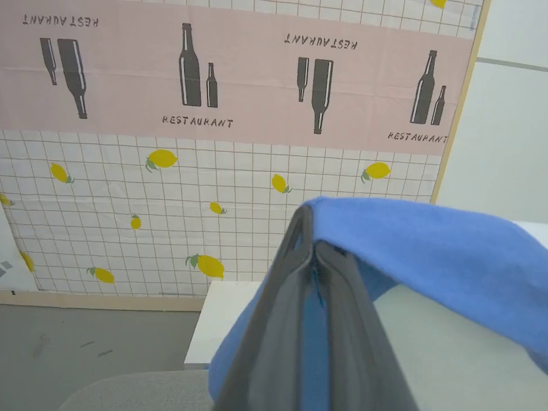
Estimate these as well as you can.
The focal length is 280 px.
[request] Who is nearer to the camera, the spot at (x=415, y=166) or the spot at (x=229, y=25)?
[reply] spot at (x=229, y=25)
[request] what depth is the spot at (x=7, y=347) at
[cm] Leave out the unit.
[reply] 91.9
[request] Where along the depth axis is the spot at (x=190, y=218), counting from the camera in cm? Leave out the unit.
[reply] 87.3
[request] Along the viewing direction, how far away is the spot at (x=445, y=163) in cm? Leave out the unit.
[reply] 77.0
